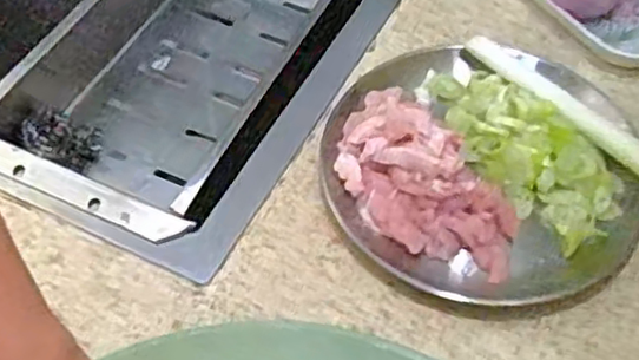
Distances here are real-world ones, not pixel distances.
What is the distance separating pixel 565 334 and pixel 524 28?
240 mm

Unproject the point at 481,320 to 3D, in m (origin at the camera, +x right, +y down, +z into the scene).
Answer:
(0.089, 0.077, 0.416)

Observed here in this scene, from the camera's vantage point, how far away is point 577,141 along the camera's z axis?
0.45m

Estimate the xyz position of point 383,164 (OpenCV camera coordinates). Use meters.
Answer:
(0.038, -0.009, 0.448)

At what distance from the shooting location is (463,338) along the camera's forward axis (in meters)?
0.41

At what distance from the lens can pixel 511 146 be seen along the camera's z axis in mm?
462

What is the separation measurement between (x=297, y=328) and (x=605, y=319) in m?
0.17

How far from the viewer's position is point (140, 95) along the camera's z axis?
1.946ft

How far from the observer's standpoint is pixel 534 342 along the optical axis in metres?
0.41

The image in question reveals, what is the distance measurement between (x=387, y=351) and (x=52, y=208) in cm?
21.6

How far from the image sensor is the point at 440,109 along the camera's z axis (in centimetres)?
50.5

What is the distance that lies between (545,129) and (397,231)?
0.11m

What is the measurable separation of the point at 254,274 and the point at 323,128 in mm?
113

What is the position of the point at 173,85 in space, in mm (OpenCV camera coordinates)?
(-114, -74, 600)

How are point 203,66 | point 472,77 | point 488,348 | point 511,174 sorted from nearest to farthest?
point 488,348
point 511,174
point 472,77
point 203,66

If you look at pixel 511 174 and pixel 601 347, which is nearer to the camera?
pixel 601 347

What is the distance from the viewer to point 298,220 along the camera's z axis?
0.46 meters

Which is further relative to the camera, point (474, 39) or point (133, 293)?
point (474, 39)

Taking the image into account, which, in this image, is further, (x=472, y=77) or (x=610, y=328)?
(x=472, y=77)

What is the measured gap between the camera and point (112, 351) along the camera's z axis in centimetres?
40.8

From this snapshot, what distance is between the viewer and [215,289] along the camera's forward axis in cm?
43.1

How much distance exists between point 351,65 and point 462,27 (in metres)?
0.09

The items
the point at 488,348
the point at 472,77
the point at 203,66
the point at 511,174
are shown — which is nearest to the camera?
the point at 488,348
